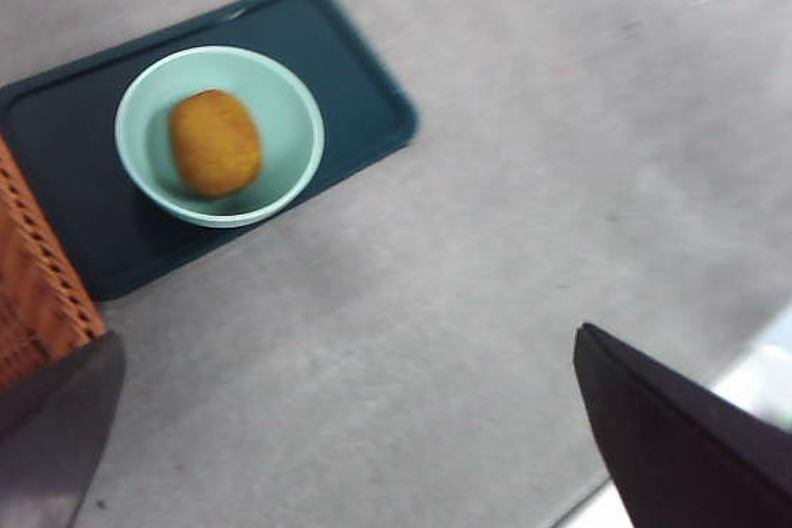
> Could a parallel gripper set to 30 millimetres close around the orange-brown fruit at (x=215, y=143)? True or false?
False
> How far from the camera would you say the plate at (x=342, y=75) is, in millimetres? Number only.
497
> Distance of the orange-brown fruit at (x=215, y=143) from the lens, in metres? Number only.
0.399
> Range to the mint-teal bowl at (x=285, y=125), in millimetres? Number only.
435
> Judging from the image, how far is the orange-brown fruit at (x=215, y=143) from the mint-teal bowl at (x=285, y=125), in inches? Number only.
2.2
